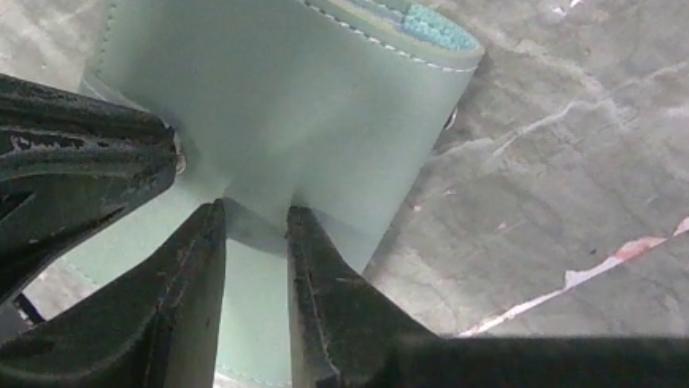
Prompt: Is the green wallet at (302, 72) left or right of the robot hand?
[1] left
[2] right
Response: 2

Prompt: how far do I still have to push forward to be even with the green wallet
Response: 1.5 cm

